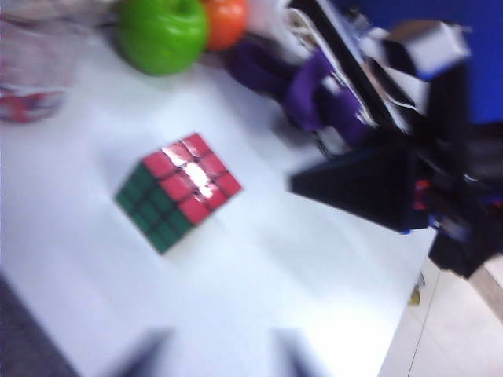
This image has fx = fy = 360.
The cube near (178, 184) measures 7.7 centimetres across.
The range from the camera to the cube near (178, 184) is 23.6 centimetres.
